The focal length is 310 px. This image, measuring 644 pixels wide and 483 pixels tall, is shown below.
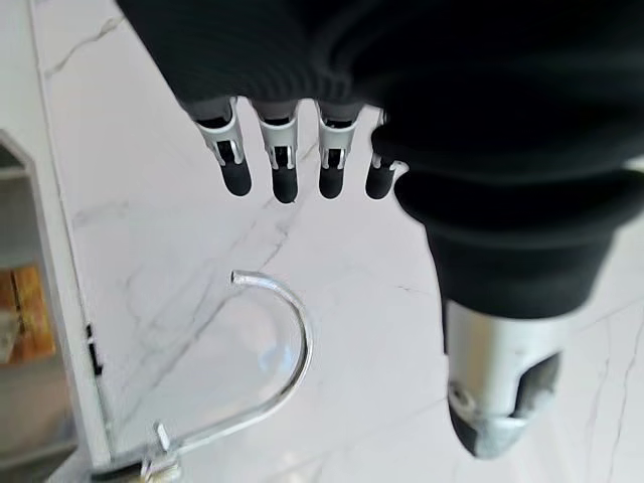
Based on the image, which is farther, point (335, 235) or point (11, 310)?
point (335, 235)

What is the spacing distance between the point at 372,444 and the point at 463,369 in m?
0.61

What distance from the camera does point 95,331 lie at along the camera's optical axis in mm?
466

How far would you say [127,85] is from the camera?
0.54 meters

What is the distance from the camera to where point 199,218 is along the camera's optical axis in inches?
21.48

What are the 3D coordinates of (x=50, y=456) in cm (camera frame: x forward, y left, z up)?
(31.6, 28.3, -20.2)

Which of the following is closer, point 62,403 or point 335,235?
point 62,403

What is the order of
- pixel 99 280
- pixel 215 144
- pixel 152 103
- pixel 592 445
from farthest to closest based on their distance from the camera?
1. pixel 592 445
2. pixel 152 103
3. pixel 99 280
4. pixel 215 144

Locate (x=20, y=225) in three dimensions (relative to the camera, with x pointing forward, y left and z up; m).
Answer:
(0.371, 0.366, 0.041)

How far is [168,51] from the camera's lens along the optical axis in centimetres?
5.4

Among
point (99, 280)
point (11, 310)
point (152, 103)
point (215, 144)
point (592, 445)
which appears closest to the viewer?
point (215, 144)

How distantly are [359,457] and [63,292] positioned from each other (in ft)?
1.78

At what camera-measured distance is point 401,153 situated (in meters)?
0.06

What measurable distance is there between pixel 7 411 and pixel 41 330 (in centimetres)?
8.9

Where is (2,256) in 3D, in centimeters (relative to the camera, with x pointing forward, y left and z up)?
(35.8, 37.6, 0.5)

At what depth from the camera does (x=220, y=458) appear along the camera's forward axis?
495mm

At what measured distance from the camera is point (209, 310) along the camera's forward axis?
0.53m

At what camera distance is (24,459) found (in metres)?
0.31

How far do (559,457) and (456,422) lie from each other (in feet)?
2.99

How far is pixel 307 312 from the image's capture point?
58.2cm

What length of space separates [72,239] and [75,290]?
0.08 metres

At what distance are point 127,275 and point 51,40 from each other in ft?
1.37

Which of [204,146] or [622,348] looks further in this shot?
[622,348]
